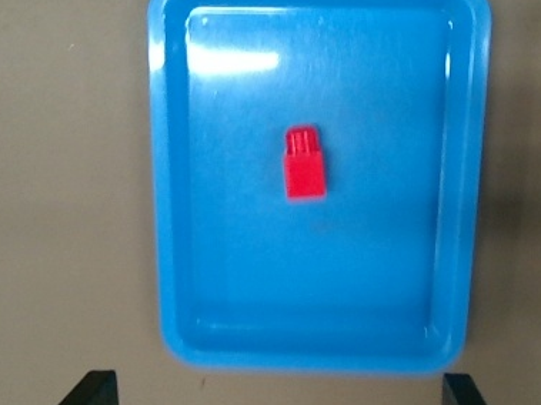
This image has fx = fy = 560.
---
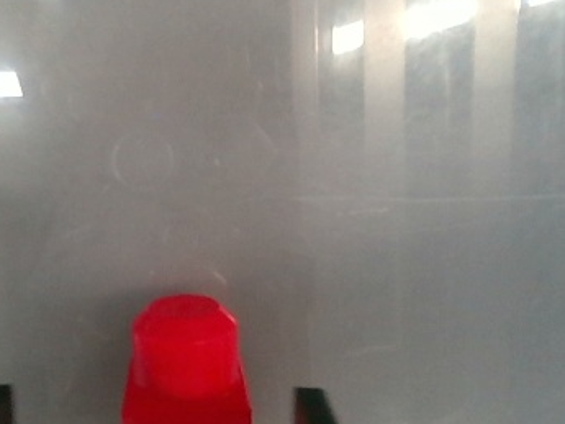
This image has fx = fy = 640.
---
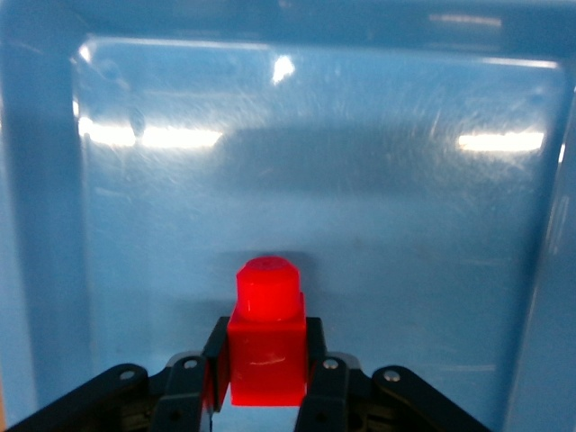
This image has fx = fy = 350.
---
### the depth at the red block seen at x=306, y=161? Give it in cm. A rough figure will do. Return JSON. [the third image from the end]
{"result_cm": 44}

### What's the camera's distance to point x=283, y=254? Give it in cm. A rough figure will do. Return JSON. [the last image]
{"result_cm": 16}

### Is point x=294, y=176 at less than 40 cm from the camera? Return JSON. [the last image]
{"result": true}

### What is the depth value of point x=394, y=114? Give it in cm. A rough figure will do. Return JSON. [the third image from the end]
{"result_cm": 46}

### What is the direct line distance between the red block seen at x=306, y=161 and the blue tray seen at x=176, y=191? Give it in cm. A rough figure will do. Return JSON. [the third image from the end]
{"result_cm": 11}

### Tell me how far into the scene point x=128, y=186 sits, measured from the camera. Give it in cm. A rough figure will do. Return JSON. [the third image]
{"result_cm": 16}

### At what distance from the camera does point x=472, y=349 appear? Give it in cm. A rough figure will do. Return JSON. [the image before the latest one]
{"result_cm": 20}

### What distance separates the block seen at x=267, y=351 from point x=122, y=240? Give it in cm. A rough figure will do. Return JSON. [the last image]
{"result_cm": 9}

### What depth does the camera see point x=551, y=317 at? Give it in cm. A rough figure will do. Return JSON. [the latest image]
{"result_cm": 16}

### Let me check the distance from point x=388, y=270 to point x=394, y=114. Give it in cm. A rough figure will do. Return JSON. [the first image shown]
{"result_cm": 14}

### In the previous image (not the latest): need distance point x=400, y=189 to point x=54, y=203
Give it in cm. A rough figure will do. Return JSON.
{"result_cm": 10}

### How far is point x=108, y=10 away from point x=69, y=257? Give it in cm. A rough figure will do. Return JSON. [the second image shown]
{"result_cm": 7}

